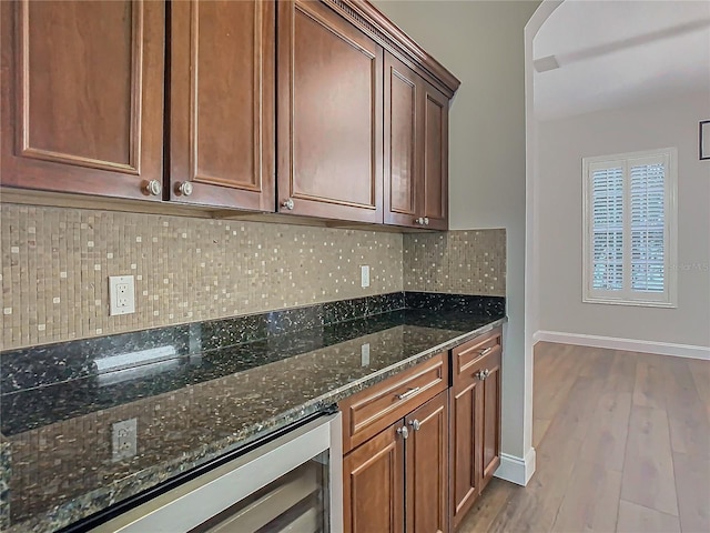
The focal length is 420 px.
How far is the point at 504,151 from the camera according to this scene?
230 cm

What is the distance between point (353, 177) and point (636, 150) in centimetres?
487

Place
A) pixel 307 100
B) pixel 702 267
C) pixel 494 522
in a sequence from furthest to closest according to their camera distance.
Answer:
pixel 702 267, pixel 494 522, pixel 307 100

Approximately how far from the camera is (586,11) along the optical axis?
3010 mm

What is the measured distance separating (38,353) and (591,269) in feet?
19.0

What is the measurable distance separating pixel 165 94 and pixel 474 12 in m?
2.01

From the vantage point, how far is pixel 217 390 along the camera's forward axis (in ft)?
3.52

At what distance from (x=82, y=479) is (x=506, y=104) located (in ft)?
7.87

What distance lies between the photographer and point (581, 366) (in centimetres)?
450

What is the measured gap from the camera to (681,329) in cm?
485

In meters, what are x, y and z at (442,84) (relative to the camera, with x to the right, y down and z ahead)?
(0.48, -1.01, 2.34)

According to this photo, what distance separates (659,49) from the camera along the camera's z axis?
3582 mm

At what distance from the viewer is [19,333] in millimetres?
1059

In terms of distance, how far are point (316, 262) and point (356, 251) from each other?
0.34 metres

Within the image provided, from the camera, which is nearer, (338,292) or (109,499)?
(109,499)

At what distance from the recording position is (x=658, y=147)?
491cm

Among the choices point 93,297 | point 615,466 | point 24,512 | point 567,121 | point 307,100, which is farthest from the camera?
point 567,121

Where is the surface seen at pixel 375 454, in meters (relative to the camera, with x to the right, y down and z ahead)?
(0.06, 0.56, 1.26)

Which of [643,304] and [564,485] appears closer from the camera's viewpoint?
[564,485]

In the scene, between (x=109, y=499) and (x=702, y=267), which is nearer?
(x=109, y=499)

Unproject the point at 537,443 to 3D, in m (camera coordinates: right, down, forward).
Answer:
(1.19, 1.16, 2.74)

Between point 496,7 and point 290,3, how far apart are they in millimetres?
1465

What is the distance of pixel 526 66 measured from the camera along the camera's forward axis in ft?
7.43
